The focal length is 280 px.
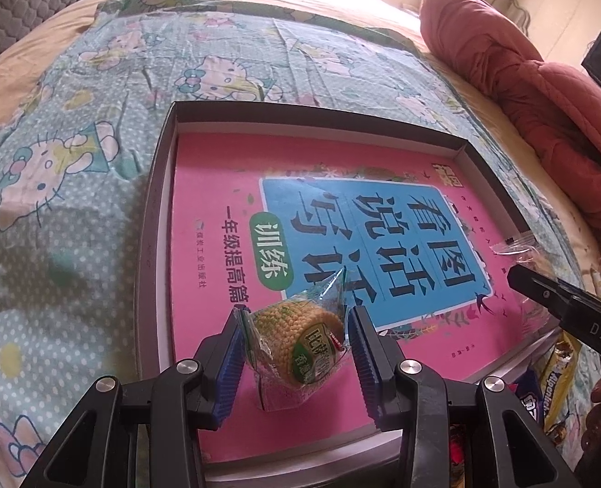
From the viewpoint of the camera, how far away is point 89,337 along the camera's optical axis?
10.7cm

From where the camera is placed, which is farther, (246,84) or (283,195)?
(246,84)

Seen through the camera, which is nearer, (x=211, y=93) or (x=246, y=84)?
(x=211, y=93)

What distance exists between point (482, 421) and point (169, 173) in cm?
19.3

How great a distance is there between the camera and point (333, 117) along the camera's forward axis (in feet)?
0.721

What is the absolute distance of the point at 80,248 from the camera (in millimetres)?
123

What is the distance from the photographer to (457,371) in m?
0.146

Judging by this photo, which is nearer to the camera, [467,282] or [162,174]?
[162,174]

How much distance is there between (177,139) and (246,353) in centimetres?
16.0

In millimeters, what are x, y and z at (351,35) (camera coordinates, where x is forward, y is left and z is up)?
(460, -103, 425)

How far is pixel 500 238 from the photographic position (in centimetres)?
23.2

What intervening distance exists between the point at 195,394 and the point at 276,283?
87 millimetres

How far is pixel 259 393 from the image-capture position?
11.0cm

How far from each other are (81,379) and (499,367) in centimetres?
25.3

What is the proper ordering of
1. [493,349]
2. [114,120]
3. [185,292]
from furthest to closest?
[114,120] → [493,349] → [185,292]

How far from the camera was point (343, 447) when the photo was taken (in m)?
0.107

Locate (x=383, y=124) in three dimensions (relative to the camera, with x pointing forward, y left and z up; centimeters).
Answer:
(23.7, -7.6, 10.9)

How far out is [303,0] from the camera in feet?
1.882

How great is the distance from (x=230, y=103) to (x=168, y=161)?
0.212ft

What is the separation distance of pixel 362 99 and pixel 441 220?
0.596 feet

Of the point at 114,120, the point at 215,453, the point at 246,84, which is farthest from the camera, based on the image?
the point at 246,84

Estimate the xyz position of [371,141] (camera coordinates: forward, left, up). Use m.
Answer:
(0.245, -0.066, 0.095)

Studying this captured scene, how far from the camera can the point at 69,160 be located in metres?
0.149
